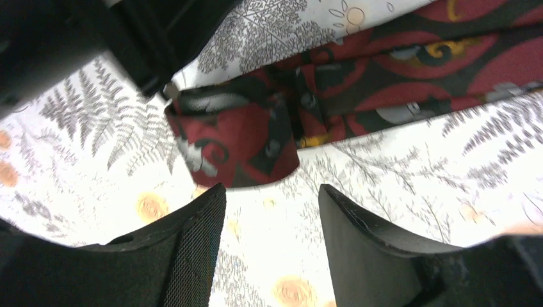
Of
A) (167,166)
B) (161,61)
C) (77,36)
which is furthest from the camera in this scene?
(167,166)

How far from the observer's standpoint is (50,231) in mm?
295

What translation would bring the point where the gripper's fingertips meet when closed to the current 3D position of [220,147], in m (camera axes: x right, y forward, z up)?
(-0.029, 0.007, 0.024)

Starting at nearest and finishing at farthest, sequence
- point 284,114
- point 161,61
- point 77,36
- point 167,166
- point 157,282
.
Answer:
1. point 157,282
2. point 77,36
3. point 161,61
4. point 284,114
5. point 167,166

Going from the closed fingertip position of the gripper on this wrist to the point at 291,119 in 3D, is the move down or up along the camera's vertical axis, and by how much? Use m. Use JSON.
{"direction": "up", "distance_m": 0.042}

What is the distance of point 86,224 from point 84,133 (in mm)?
97

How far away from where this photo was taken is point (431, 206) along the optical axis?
0.19 meters

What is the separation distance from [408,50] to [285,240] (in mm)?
163

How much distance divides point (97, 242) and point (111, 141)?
4.55 inches

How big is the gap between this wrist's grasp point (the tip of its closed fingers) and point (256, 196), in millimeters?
76

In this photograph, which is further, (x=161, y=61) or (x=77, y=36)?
(x=161, y=61)

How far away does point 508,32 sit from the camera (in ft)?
0.49

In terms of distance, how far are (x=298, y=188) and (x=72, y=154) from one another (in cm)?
21.4

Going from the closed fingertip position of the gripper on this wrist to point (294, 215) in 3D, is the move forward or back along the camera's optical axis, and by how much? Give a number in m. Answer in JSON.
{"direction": "forward", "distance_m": 0.070}

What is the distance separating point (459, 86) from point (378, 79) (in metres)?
0.05

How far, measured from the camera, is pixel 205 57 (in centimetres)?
20.1

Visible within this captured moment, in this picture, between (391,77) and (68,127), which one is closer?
(391,77)

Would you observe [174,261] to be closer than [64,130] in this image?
Yes

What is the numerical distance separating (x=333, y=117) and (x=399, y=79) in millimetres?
44

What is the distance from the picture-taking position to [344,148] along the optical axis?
0.20m

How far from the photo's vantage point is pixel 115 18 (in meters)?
0.10

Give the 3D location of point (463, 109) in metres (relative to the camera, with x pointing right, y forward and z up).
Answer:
(0.114, 0.165, 0.029)

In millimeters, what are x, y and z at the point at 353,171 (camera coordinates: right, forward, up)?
(57, 199, -10)

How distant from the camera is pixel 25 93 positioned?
101 mm

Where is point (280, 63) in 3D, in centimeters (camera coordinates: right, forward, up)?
(0.4, 17.9, 6.0)

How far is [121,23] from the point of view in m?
0.10

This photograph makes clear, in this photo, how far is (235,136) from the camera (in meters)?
0.15
